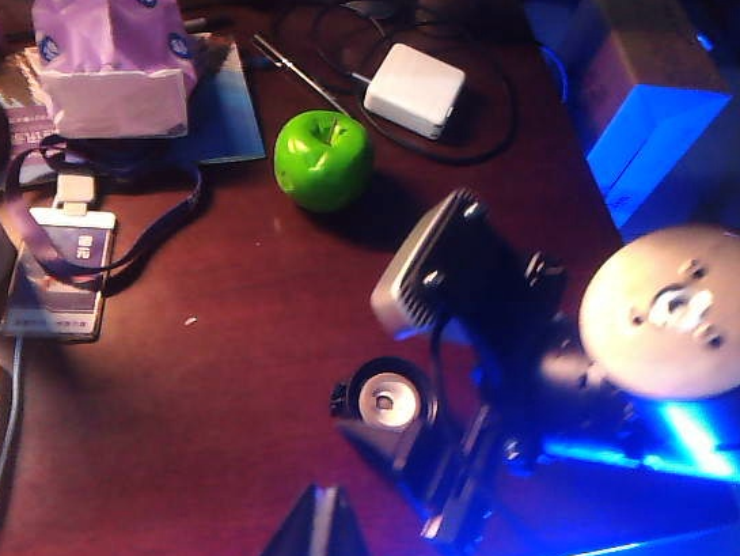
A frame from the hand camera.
**Estimate how far from the lens the green apple at x=322, y=159 is. Report lengths in metres. Return JSON.**
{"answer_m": 0.465}

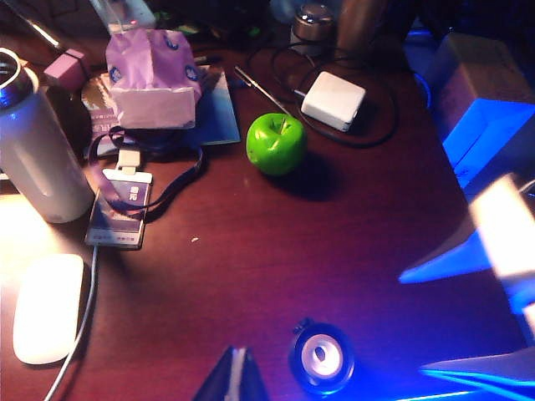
**Estimate how far from the lens the white mouse at x=45, y=323 is. Report lengths in metres. Return JSON.**
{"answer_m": 0.380}

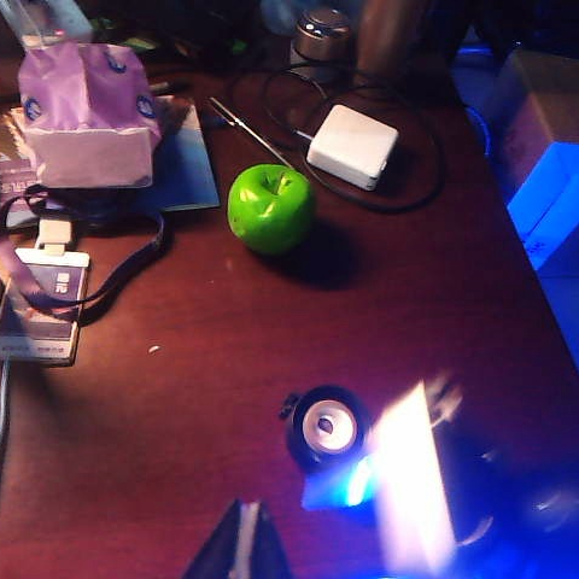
**Estimate how far from the lens the green apple at x=270, y=211 is. Report lengths in metres. Return JSON.**
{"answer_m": 0.466}

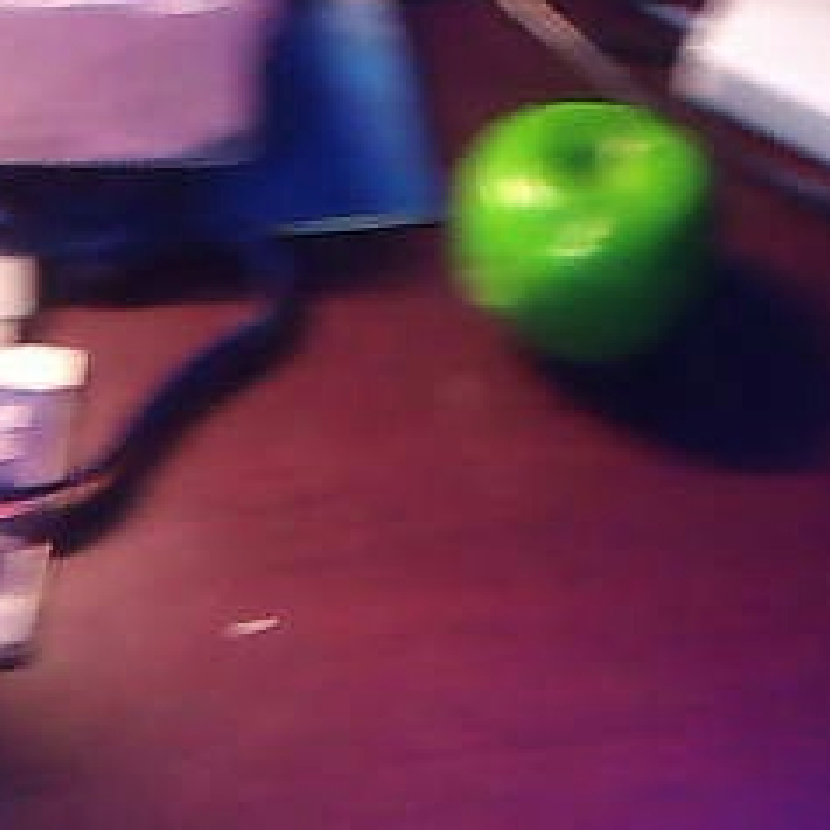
**Estimate how far from the lens the white charger at x=817, y=43 is. Report lengths in metres. Return JSON.**
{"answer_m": 0.572}

